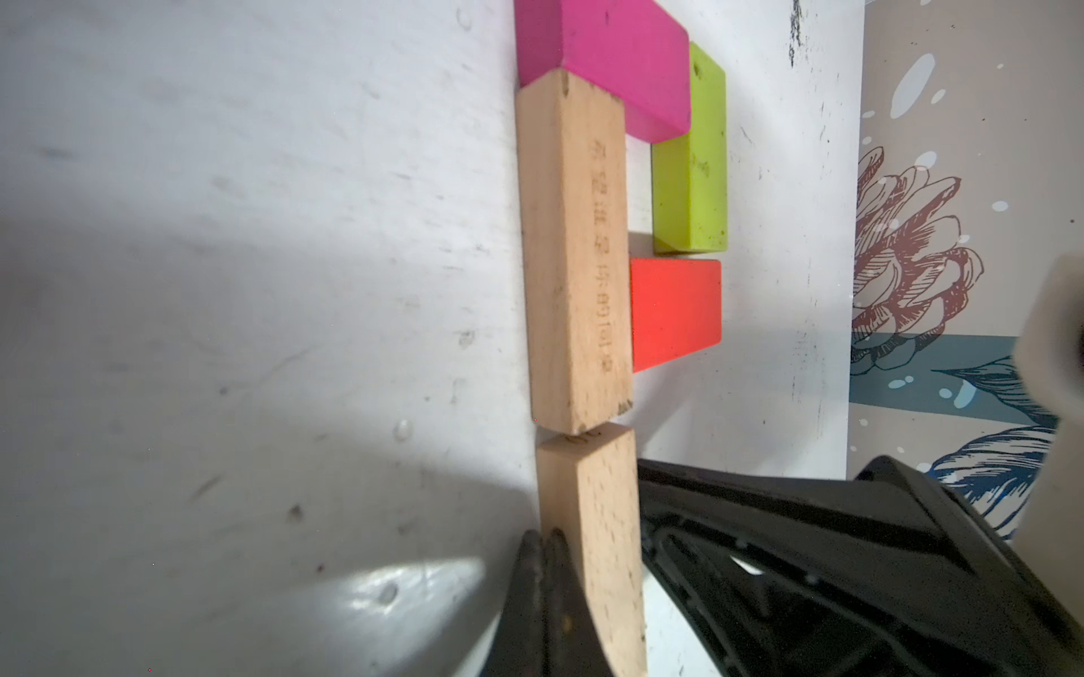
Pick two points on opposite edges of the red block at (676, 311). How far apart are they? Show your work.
Real size ≈ 2.9 cm
Edge pixels: (675, 259), (677, 357)
Size in pixels = √((677 - 675)² + (357 - 259)²) = 98 px
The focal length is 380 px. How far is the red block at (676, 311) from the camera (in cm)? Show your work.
Depth = focal length · real size / size in pixels = 380 · 2.9 / 98 = 11.2 cm
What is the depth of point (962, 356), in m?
0.418
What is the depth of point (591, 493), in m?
0.093
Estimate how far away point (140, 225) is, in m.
0.048
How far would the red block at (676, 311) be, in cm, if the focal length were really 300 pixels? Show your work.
Depth = focal length · real size / size in pixels = 300 · 2.9 / 98 = 8.9 cm
